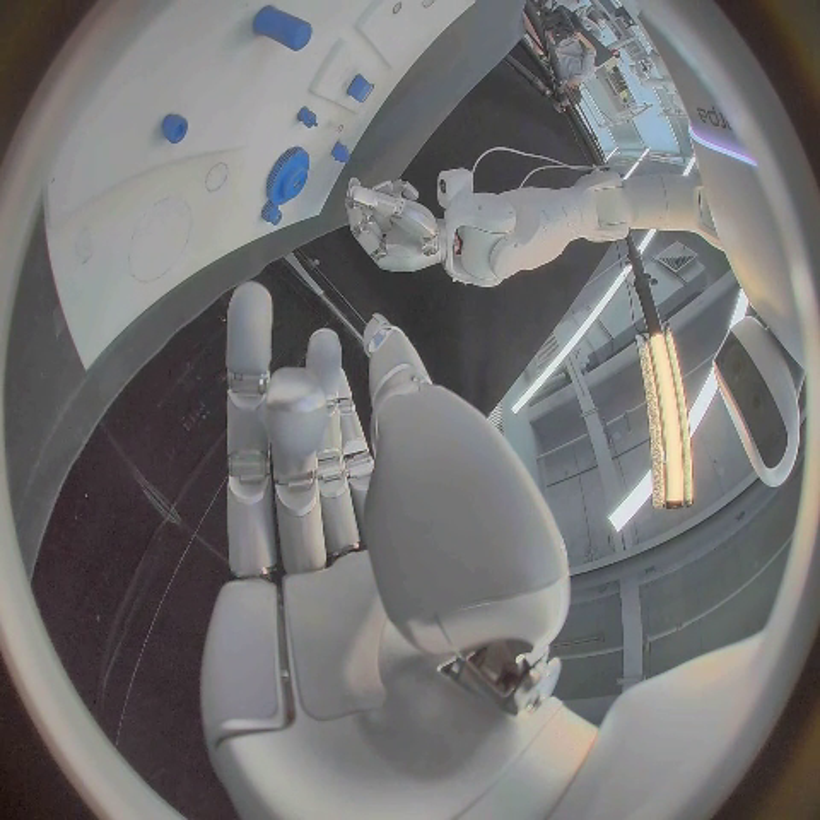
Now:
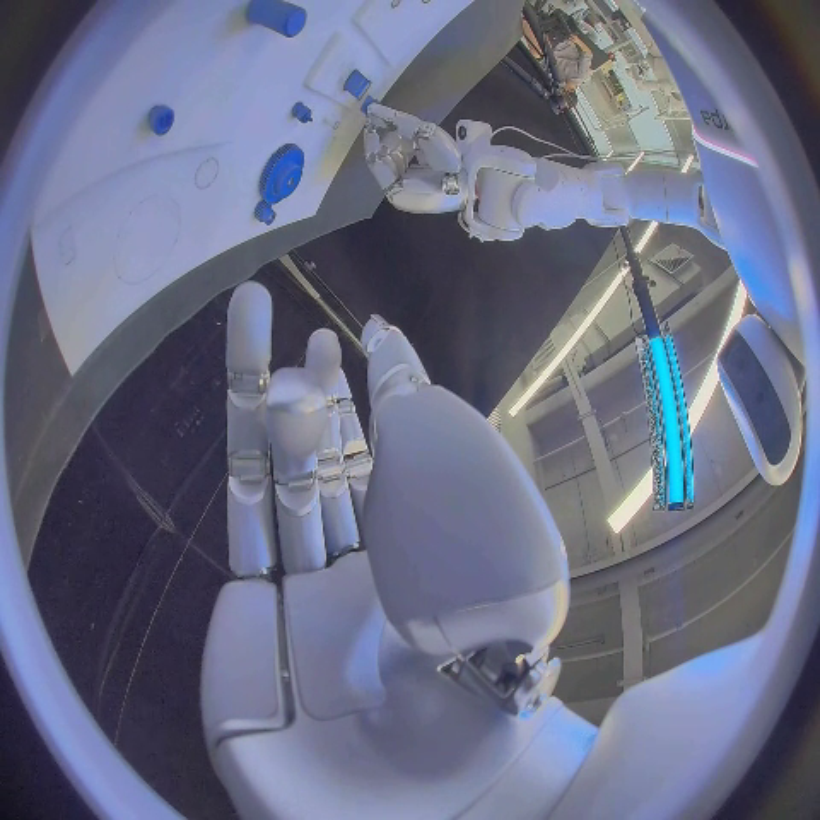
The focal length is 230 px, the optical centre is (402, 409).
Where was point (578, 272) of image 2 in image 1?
[581, 269]
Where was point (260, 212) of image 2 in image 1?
[267, 213]
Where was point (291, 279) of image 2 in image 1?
[295, 276]
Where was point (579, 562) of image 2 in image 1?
[581, 560]
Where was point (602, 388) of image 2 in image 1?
[605, 386]
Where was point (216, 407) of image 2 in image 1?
[221, 402]
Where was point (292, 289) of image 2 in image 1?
[297, 286]
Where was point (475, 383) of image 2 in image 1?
[477, 382]
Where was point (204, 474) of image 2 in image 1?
[209, 467]
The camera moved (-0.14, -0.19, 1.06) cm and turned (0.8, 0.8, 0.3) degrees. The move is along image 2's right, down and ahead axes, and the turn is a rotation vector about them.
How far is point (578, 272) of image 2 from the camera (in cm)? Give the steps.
Match in image 1: (581, 269)
Lens distortion: too large to triangulate
Estimated depth ≈ 109.1 cm
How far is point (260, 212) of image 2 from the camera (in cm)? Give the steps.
Match in image 1: (267, 213)
Lens distortion: too large to triangulate
Estimated depth ≈ 19.7 cm
